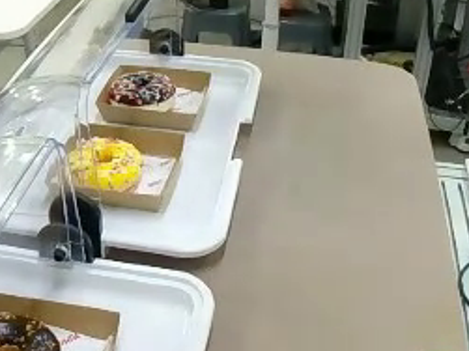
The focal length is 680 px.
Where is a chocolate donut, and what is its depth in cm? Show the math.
Pixel: (141, 88)
Edge pixels: (109, 88), (174, 88)
Apparent size = 174 - 109 = 65 px
True size ≈ 9.2 cm
Depth = focal length * true size / apparent size = 680 * 9.2 / 65 = 96.2 cm
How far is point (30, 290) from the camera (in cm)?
64.6
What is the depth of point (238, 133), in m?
0.908
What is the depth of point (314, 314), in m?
0.643
